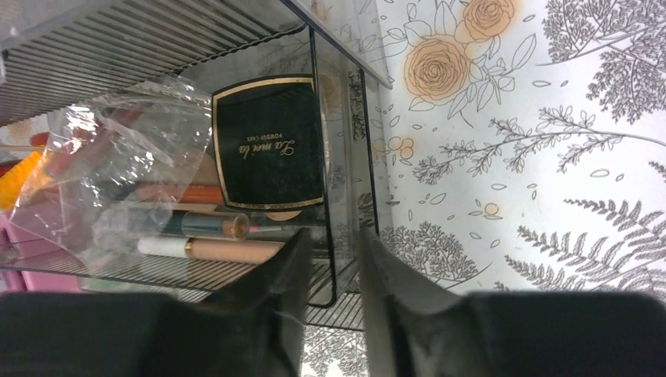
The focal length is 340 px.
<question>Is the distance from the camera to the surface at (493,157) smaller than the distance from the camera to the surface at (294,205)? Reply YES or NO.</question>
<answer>NO</answer>
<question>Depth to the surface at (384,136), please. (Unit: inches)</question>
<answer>8.8</answer>
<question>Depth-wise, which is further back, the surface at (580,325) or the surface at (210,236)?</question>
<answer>surface at (210,236)</answer>
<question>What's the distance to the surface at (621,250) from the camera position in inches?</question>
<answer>7.3</answer>
